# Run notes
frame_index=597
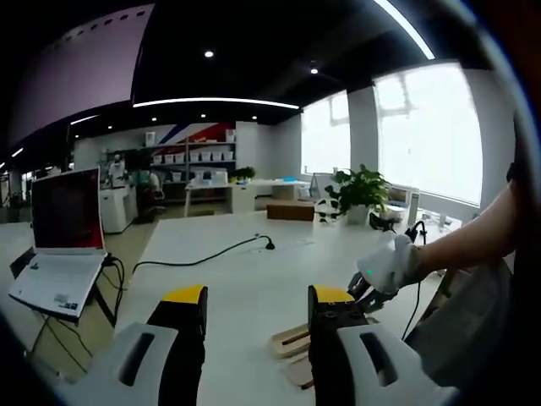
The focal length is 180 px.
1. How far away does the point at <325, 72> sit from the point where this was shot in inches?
117.3
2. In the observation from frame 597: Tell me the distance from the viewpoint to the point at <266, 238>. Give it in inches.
32.8
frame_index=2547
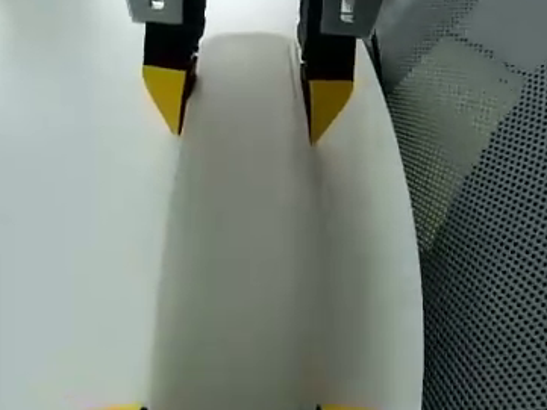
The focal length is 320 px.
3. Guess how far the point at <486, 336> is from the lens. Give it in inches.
4.8
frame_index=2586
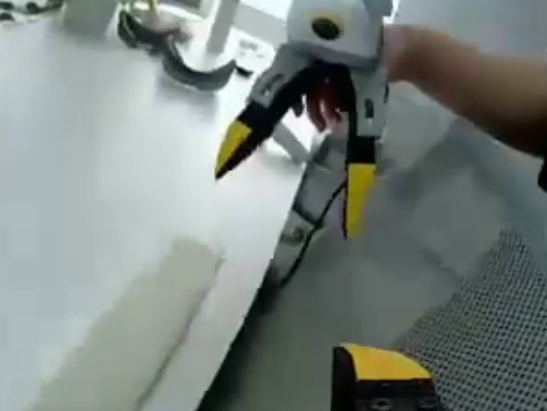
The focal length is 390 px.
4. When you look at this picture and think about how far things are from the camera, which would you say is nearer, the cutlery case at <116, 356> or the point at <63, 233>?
cutlery case at <116, 356>
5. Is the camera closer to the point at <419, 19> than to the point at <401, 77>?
no
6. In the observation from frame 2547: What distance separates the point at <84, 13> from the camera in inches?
10.1
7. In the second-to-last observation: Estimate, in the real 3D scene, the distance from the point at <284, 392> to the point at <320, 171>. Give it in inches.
4.6
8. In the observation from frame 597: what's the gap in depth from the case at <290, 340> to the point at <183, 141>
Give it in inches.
216.9
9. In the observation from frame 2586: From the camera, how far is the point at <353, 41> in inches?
10.9
